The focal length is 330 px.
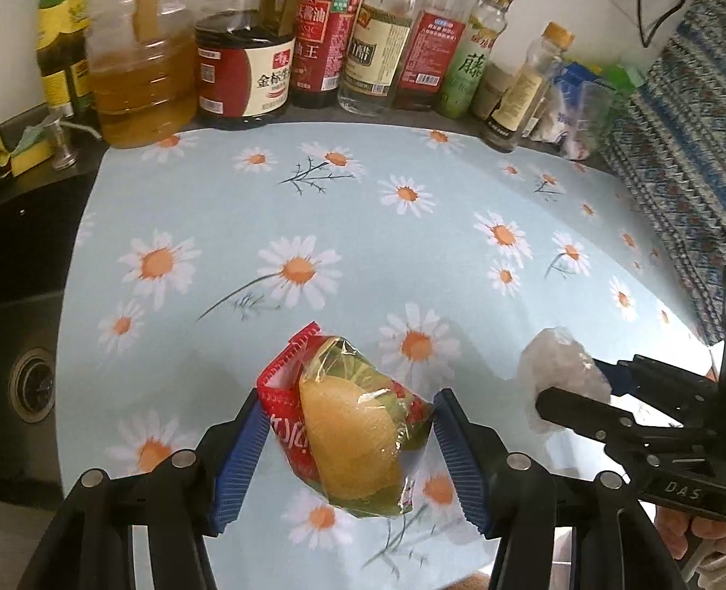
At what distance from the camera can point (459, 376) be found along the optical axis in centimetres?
22.4

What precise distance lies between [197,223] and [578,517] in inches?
10.96

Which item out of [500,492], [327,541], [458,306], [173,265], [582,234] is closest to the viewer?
[500,492]

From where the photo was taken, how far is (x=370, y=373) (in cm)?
11.2

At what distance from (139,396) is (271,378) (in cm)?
12.5

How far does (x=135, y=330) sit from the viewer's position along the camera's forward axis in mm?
183

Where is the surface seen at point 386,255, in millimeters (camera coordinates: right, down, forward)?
(18, -31, 259)

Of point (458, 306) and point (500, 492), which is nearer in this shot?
point (500, 492)

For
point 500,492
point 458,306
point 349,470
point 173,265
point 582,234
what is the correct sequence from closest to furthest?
1. point 500,492
2. point 349,470
3. point 173,265
4. point 458,306
5. point 582,234

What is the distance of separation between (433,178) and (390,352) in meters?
0.20

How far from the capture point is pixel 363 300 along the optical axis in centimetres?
23.5

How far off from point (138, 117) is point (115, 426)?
11.01 inches

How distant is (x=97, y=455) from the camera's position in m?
0.14

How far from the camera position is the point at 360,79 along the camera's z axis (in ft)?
1.02

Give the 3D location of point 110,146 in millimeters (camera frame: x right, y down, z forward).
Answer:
(-266, -163, 253)

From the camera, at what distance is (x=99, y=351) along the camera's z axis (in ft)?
0.55

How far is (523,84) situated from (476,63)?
66mm

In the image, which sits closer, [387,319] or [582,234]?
[387,319]

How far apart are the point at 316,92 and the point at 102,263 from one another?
0.28 meters

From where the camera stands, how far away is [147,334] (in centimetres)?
18.4

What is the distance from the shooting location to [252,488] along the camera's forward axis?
15.9 centimetres

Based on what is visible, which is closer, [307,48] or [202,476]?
[202,476]

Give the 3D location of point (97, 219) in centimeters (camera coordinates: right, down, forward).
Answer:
(-22.4, -6.8, 21.2)
